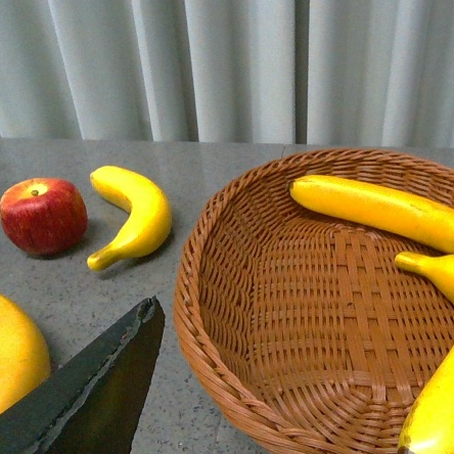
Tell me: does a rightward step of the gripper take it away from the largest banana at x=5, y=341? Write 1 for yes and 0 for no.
1
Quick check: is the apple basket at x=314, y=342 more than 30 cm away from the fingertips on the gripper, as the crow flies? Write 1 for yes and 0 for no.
0
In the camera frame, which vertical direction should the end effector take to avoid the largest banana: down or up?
Up.
